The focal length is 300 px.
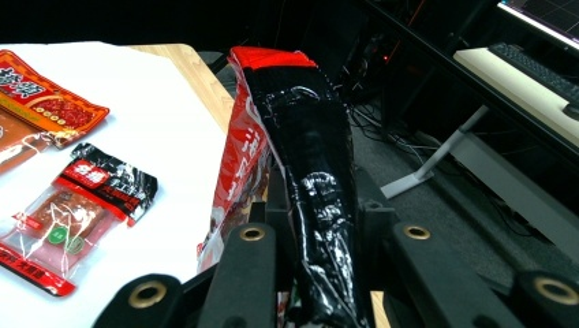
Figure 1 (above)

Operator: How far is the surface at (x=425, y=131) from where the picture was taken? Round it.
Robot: 6 ft
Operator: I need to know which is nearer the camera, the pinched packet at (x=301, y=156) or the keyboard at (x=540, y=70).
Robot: the pinched packet
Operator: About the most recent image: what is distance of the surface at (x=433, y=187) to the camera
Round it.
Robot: 6 ft
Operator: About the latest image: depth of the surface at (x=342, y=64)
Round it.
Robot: 5 ft
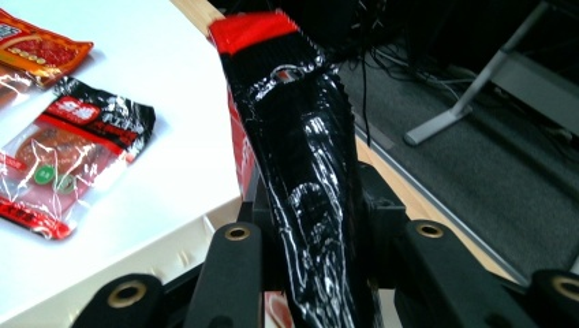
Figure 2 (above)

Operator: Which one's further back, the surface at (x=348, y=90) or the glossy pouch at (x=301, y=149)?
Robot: the surface at (x=348, y=90)
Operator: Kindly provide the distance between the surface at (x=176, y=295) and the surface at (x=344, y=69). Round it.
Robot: 6 ft
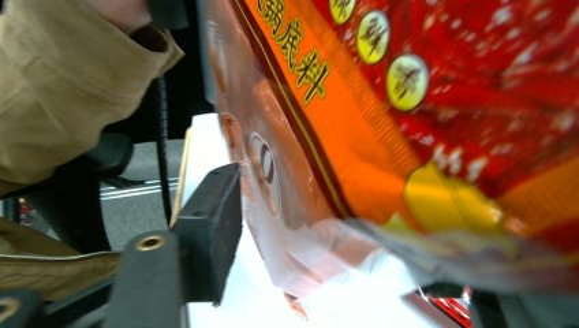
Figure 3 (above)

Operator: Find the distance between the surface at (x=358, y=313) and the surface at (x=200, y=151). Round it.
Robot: 1 ft
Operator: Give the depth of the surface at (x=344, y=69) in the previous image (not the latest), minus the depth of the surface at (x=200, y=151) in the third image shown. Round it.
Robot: 4 ft
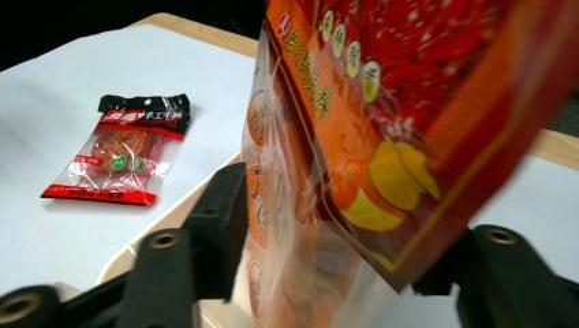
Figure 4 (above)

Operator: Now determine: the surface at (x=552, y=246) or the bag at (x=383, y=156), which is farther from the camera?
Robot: the surface at (x=552, y=246)
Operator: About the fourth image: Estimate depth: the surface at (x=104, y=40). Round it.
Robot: 2 ft
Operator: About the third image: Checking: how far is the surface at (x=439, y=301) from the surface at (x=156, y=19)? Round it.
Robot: 1 ft
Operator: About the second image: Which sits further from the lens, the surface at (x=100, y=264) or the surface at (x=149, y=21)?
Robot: the surface at (x=149, y=21)
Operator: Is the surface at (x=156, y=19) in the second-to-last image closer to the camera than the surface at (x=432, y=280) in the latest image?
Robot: nope
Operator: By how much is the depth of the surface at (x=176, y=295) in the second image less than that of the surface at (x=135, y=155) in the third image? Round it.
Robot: 5 ft
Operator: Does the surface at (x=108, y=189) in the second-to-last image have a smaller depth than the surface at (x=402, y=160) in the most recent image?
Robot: nope
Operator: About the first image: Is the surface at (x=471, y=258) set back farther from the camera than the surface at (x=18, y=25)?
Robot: yep
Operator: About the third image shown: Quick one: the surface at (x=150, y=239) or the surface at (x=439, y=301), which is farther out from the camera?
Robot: the surface at (x=439, y=301)
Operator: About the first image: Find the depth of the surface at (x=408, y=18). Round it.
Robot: 5 ft
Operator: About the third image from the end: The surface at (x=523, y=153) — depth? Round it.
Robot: 5 ft
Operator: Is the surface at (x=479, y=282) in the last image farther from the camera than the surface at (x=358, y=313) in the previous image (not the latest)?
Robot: nope
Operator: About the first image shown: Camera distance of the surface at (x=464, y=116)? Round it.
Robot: 6 ft
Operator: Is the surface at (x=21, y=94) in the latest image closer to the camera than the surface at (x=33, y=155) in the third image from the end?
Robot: nope
